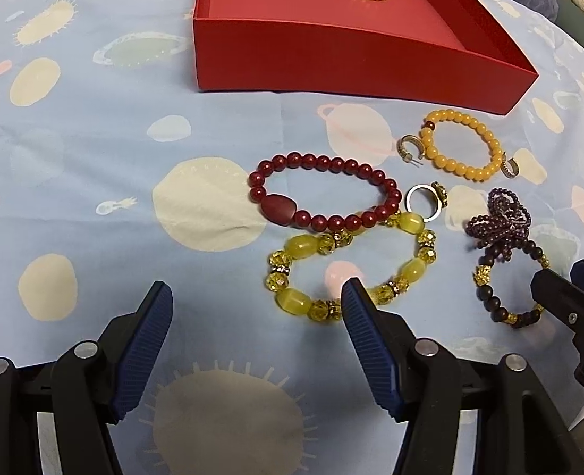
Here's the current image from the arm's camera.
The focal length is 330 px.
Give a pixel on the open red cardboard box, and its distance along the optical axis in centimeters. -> (360, 64), 16.2 centimeters
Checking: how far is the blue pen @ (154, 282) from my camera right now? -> I don't see the blue pen anywhere in the frame.
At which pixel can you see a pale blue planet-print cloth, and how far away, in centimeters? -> (41, 149), 14.0 centimeters
